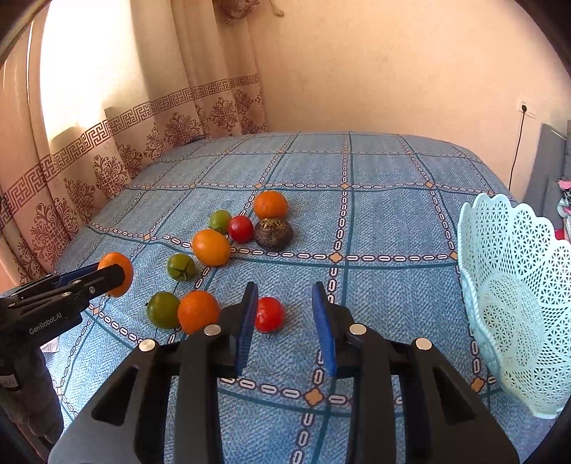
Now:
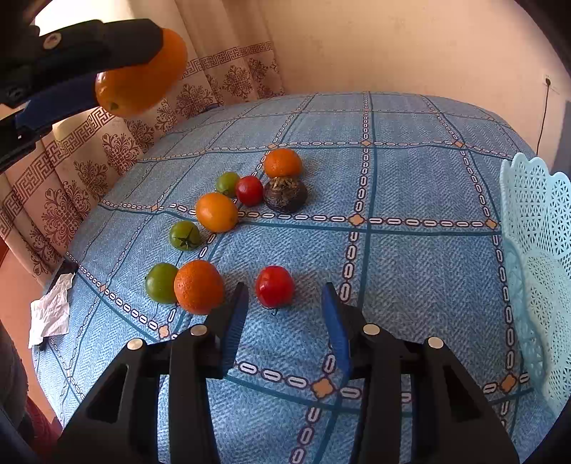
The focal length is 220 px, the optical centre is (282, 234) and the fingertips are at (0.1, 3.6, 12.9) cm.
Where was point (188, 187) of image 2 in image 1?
[180, 220]
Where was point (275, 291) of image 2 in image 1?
[270, 317]
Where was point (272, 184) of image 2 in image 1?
[262, 225]
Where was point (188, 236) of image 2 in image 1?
[186, 268]
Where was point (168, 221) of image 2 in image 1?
[163, 252]
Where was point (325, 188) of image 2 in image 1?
[308, 229]
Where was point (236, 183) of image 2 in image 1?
[229, 222]
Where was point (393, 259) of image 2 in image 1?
[368, 290]
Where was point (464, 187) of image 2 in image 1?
[432, 225]
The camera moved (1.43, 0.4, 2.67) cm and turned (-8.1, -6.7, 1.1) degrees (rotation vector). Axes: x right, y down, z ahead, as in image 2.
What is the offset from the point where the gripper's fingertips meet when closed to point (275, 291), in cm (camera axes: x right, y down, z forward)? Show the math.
Match in image 1: (270, 317)
Lens distortion: small
With the camera's turn undone = (270, 317) rotated by (8.1, 6.7, -1.1) degrees = (297, 283)
Parallax in x = 297 − 275 = 22 px
Pixels from centre = 297 − 282 = 15 px
Depth = (focal length × move right − pixels from centre × move ahead) ÷ parallax = (220 × 1.43 − 15 × 2.67) ÷ 22 = (314.6 − 40.05) ÷ 22 = 274.55 ÷ 22 = 12.5 cm
Right of the camera = (x − centre x) × depth ÷ focal length = (275 − 282) × 12.5 ÷ 220 = -0.4 cm
Down from the camera = (y − centre y) × depth ÷ focal length = (291 − 234) × 12.5 ÷ 220 = 3.2 cm
Offset = (right, down, depth) − fingertips = (-0.4, 3.2, 12.5) − (0.1, 3.6, 12.9) = (-0.5, -0.4, -0.4) cm
Would the fingertips close on that exact spot? yes
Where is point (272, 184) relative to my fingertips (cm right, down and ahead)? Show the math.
Match in image 1: (262, 225)
Lens distortion: small
With the camera's turn undone = (262, 225) rotated by (8.1, 6.7, -1.1) degrees = (287, 194)
Parallax in x = 287 − 272 = 15 px
Pixels from centre = 287 − 282 = 5 px
Depth = (focal length × move right − pixels from centre × move ahead) ÷ parallax = (220 × 1.43 − 5 × 2.67) ÷ 15 = (314.6 − 13.35) ÷ 15 = 301.25 ÷ 15 = 20.1 cm
Right of the camera = (x − centre x) × depth ÷ focal length = (272 − 282) × 20.1 ÷ 220 = -0.9 cm
Down from the camera = (y − centre y) × depth ÷ focal length = (184 − 234) × 20.1 ÷ 220 = -4.6 cm
Offset = (right, down, depth) − fingertips = (-0.9, -4.6, 20.1) − (0.1, 3.6, 12.9) = (-1.0, -8.2, 7.2) cm
Would the fingertips close on that exact spot? no
